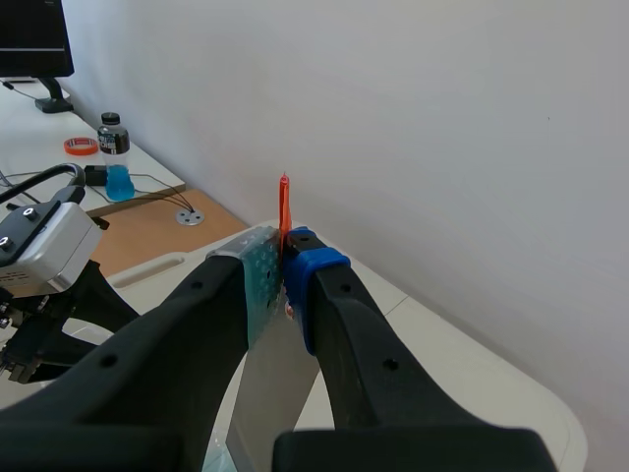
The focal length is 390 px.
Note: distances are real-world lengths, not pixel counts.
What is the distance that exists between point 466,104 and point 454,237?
8.75 inches

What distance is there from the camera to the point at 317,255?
0.349ft

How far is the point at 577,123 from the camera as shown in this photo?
0.497 m

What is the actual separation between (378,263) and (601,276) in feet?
1.258

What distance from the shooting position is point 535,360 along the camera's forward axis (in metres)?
0.654

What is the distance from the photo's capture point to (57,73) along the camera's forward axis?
1.205 metres

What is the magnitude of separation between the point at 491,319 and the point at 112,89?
4.370 ft

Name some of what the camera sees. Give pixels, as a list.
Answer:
- orange handle (285, 207)

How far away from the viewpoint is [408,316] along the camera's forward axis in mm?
566

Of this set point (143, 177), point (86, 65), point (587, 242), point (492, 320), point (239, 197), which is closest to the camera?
point (587, 242)

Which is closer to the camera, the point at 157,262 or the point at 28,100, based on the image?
the point at 157,262

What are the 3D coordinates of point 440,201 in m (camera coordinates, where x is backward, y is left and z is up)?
(-0.663, -0.208, 0.056)

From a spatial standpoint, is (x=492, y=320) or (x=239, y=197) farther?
(x=239, y=197)

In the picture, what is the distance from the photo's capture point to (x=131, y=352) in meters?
0.065

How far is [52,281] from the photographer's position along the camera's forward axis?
0.720 feet

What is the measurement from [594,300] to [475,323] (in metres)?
0.199

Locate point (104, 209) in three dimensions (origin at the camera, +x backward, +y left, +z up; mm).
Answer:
(-987, 556, 62)

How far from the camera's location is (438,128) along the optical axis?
618mm
